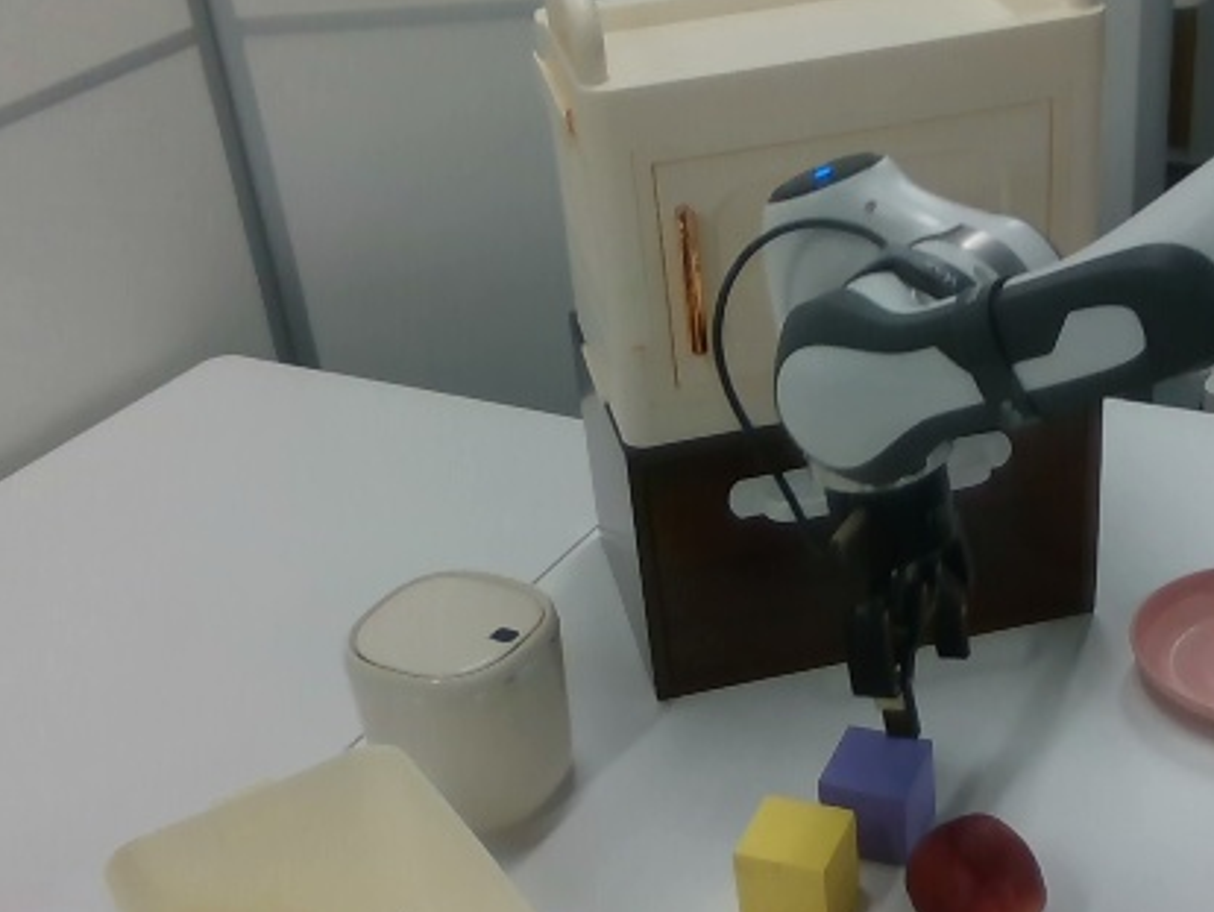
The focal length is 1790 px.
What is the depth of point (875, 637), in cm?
104.9
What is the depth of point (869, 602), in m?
1.059
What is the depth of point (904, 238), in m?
0.947
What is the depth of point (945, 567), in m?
1.107
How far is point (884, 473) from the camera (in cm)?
89.9
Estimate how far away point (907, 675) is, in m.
1.080
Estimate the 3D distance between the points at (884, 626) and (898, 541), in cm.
5.1
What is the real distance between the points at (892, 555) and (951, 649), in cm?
14.2
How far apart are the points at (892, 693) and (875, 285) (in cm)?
27.5
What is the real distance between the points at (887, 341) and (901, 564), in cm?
23.3
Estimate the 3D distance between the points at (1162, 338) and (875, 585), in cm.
33.7
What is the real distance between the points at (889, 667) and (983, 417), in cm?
25.3
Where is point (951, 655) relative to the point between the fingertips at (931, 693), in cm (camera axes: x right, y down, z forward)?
1.7, -2.3, 3.3
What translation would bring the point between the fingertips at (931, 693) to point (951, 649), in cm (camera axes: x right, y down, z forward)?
1.7, -2.7, 3.0
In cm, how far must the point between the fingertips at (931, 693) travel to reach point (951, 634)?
4.7
